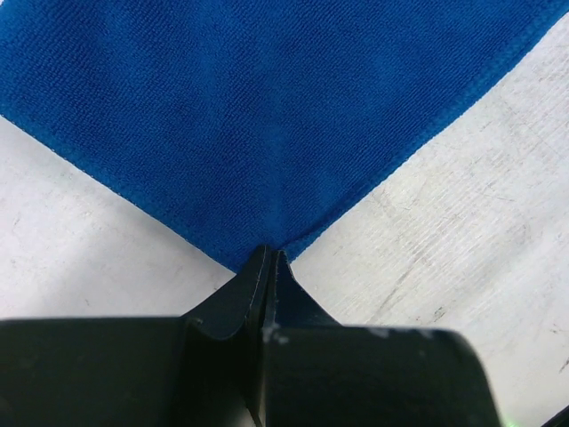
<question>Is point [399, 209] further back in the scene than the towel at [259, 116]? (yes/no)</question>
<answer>yes</answer>
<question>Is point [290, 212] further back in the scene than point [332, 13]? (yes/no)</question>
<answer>yes</answer>
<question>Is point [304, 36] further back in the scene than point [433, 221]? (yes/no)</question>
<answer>no</answer>
